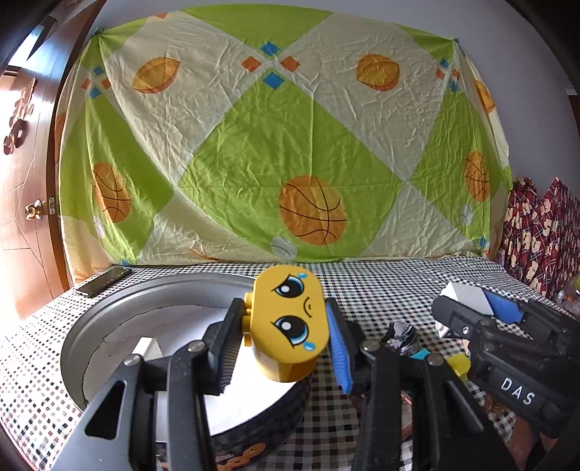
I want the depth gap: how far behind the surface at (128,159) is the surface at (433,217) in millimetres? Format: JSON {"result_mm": 78}
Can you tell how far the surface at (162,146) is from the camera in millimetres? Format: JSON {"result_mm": 415}
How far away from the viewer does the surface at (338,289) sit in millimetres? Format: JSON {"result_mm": 402}
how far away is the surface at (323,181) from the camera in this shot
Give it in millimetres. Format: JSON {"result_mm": 460}
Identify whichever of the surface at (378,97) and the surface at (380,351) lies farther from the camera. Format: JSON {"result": "surface at (378,97)"}
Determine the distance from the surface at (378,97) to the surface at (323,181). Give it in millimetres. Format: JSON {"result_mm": 267}
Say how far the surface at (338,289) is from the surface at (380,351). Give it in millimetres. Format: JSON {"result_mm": 341}
